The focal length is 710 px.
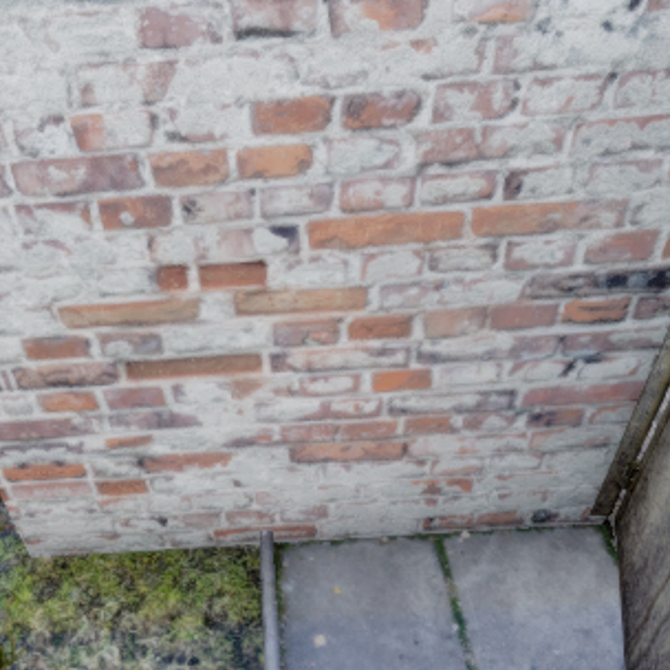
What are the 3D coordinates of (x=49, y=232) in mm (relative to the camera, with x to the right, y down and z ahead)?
(-1154, -413, 2691)

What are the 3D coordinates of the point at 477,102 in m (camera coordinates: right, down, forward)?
(0.49, -0.84, 2.59)

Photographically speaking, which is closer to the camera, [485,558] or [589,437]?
[589,437]

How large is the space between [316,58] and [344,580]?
2994 mm

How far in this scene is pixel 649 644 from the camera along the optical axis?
3524 millimetres

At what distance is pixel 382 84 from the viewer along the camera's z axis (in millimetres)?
2486

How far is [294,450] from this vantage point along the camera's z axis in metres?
3.79

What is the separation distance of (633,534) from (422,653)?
4.23ft

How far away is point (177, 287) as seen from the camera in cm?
296

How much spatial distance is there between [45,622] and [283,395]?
6.53ft

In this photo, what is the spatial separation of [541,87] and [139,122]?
4.70ft

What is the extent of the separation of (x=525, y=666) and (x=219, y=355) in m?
2.32

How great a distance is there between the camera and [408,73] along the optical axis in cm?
247

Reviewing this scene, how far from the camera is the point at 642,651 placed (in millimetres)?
3602

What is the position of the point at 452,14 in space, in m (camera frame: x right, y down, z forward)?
(0.37, -1.06, 2.36)

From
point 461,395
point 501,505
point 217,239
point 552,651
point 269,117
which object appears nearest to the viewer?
point 269,117

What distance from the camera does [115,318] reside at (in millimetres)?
3032

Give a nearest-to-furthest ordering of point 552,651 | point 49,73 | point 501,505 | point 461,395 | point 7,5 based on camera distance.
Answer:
point 7,5 → point 49,73 → point 461,395 → point 552,651 → point 501,505

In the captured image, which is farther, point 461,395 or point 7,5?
point 461,395

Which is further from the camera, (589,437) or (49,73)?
(589,437)

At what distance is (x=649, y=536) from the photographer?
12.4 feet

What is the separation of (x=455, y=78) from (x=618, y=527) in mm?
2973

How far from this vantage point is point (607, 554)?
14.5ft
